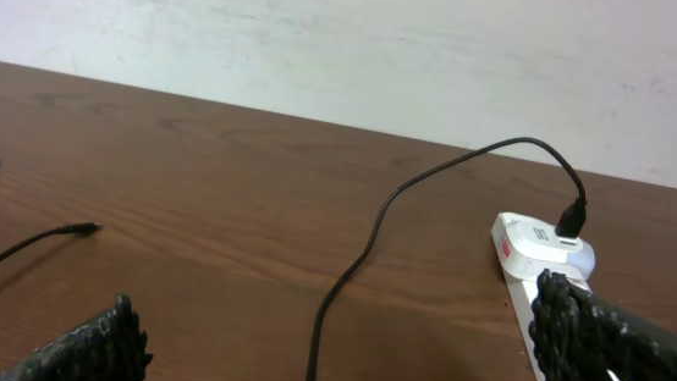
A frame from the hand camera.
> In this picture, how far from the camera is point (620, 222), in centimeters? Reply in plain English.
Point (620, 222) has a depth from the camera of 48.4 centimeters.
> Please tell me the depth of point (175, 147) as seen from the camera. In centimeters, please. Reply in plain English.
The distance from the camera to point (175, 147) is 49.5 centimeters.
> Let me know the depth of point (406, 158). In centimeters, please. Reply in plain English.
The camera sees point (406, 158) at a depth of 55.4 centimeters.
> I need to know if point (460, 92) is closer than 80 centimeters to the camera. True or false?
True.
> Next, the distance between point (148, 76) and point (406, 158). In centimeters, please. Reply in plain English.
From point (148, 76) to point (406, 158) it is 43.4 centimeters.
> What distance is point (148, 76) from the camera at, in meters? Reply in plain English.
Point (148, 76) has a depth from the camera of 0.630 meters.
